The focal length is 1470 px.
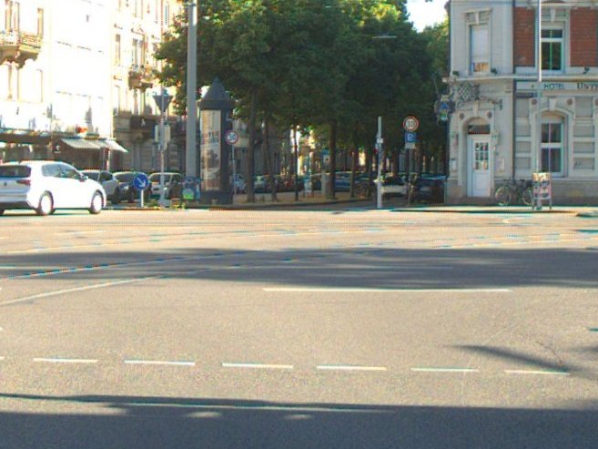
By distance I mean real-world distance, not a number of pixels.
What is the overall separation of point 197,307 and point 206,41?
54.5m

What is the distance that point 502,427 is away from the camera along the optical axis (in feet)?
28.4

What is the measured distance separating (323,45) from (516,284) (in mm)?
52342

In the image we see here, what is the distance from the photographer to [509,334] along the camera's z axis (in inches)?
513

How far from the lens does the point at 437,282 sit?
18130 millimetres

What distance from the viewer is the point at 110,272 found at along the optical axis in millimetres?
18633

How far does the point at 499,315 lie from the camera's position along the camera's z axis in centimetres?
1451

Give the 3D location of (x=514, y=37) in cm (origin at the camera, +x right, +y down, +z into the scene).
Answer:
(845, -699, 5827)

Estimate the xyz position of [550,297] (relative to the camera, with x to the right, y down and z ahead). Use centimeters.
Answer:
(273, 75, 1631)

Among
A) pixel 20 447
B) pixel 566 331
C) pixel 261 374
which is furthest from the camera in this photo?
pixel 566 331

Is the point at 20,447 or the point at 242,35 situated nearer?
the point at 20,447

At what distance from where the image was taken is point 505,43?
2294 inches

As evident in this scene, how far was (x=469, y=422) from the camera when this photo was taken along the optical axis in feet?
28.8

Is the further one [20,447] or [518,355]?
[518,355]

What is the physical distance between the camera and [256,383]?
977 centimetres

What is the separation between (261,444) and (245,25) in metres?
59.2

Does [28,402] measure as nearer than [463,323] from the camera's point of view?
Yes

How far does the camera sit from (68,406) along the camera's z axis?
876 cm

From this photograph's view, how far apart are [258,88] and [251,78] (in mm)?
1482

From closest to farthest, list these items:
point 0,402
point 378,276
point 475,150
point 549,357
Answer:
point 0,402, point 549,357, point 378,276, point 475,150

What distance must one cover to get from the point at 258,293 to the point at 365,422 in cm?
751

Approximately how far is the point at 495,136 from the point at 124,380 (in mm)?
49632

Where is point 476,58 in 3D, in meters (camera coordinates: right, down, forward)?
(7.13, -6.40, 59.73)
